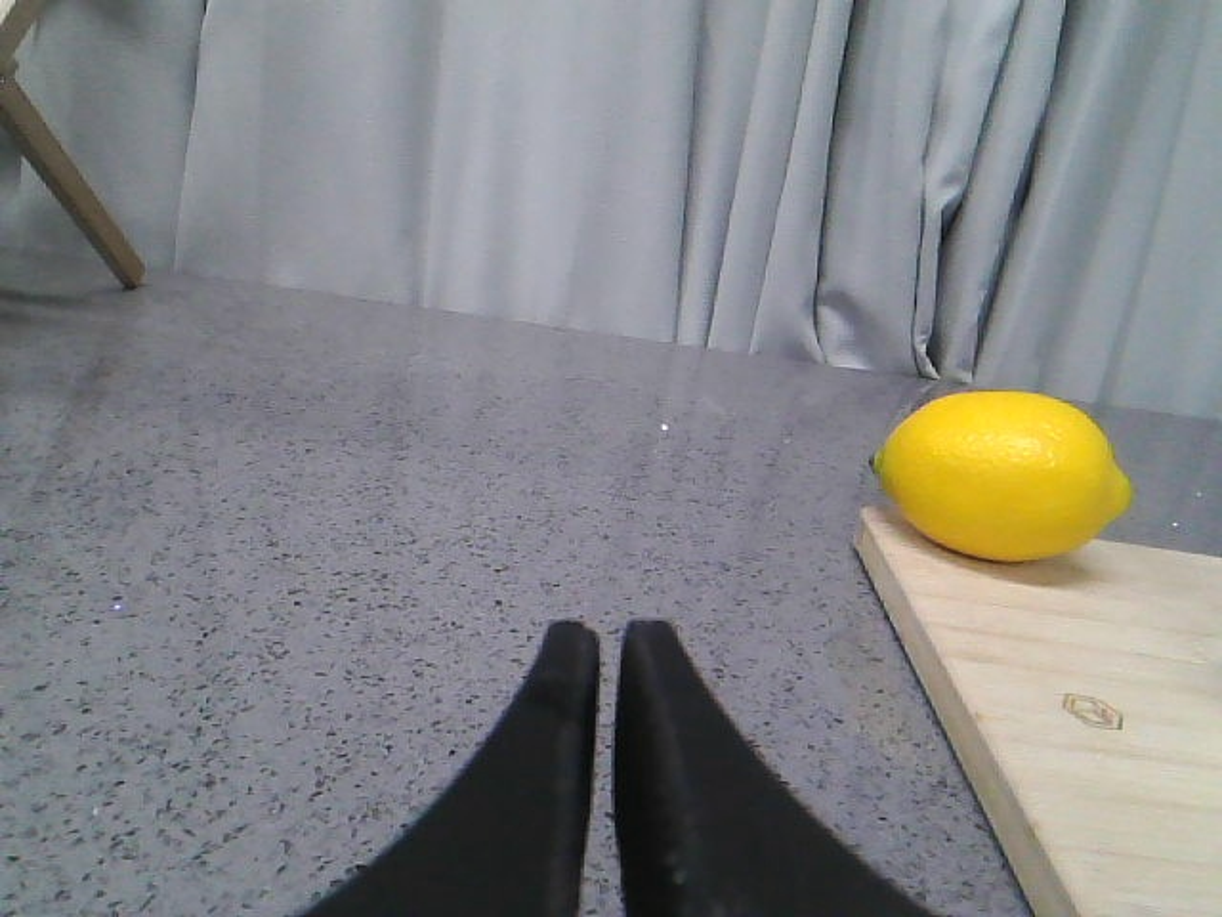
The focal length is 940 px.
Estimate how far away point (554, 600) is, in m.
0.33
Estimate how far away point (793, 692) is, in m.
0.30
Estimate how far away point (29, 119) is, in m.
0.50
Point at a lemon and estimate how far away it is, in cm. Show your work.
Position in the image: (1001, 474)
Endpoints: (958, 392), (1045, 558)
Span in the image = sqrt((1045 - 958)^2 + (558 - 392)^2) = 187 px
Physical span: about 7.0 cm
Distance from the camera = focal length * physical span / span in the image = 940 * 7.0 / 187 = 35.2 cm
